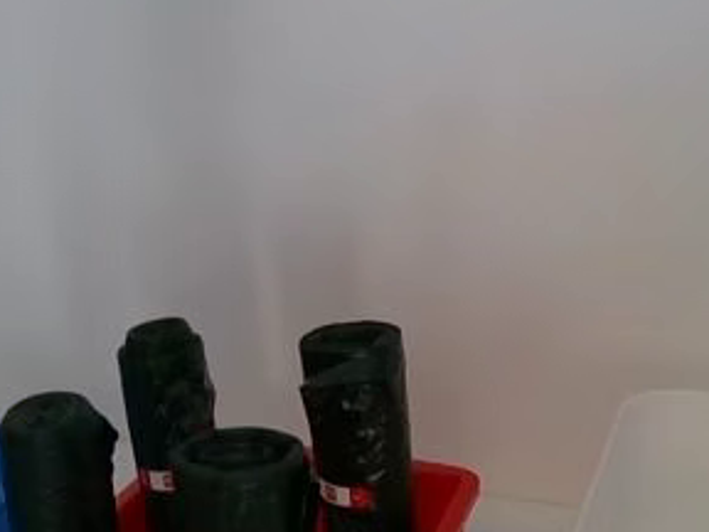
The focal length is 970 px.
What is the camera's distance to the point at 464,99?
54.2 cm

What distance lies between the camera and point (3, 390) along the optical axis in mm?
732

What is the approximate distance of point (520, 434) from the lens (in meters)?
0.59

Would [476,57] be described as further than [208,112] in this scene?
No

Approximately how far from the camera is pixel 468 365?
0.59 metres

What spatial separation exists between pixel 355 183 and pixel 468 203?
0.229ft

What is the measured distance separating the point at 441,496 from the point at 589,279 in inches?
5.89

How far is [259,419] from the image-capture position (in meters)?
0.66

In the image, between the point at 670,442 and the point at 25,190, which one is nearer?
the point at 670,442

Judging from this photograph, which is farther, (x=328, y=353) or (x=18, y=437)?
(x=328, y=353)

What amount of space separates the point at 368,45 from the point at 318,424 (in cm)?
22.9

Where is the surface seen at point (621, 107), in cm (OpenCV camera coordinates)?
(14.2, -8.4, 51.0)

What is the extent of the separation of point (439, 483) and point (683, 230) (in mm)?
190

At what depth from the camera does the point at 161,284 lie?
25.76 inches

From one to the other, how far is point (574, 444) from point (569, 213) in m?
0.14

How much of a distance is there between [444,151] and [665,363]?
17.5 cm

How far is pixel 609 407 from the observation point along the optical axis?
0.56 metres

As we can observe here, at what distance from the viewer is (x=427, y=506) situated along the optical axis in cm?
50.3

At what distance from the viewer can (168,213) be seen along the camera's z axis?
2.087ft

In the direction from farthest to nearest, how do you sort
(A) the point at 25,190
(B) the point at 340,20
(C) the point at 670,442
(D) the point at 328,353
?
1. (A) the point at 25,190
2. (B) the point at 340,20
3. (C) the point at 670,442
4. (D) the point at 328,353

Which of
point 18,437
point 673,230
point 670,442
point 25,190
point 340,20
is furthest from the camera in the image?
point 25,190

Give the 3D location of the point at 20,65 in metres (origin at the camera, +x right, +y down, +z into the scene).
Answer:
(-0.207, -0.124, 0.643)

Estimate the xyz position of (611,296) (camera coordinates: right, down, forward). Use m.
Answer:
(0.146, 0.017, 0.541)
